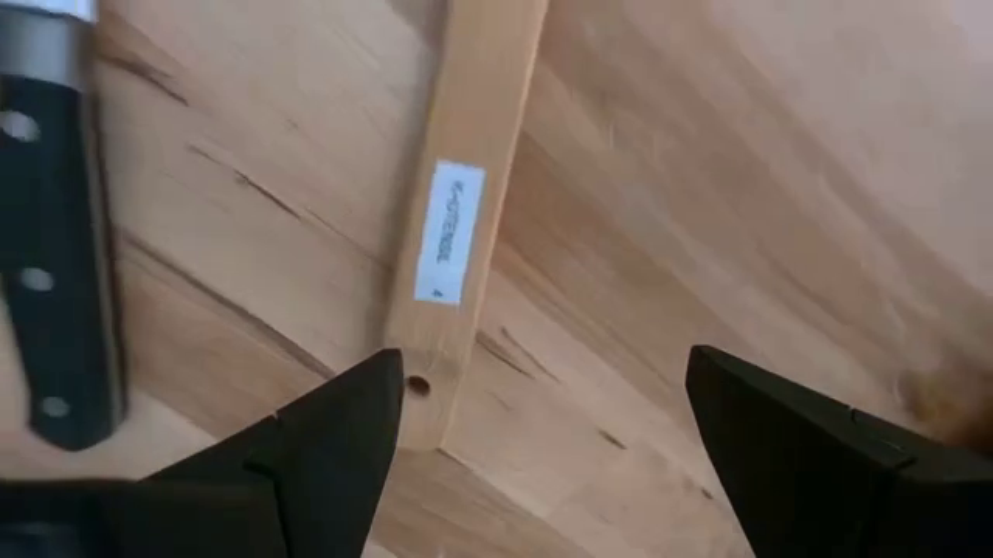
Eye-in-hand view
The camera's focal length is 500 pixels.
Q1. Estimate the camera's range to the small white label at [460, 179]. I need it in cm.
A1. 12.9 cm.

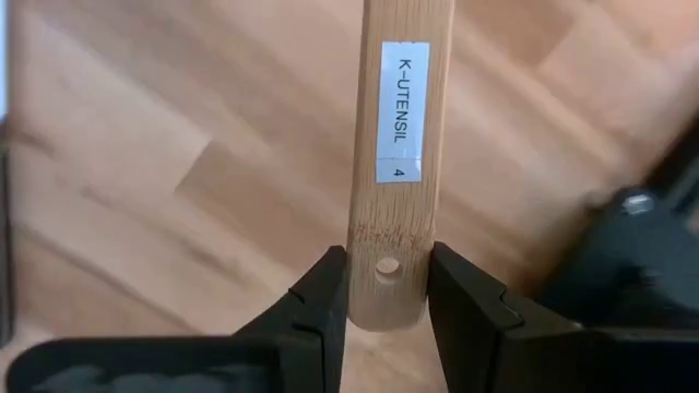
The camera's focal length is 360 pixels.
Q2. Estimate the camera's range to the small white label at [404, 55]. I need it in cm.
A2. 8.8 cm.

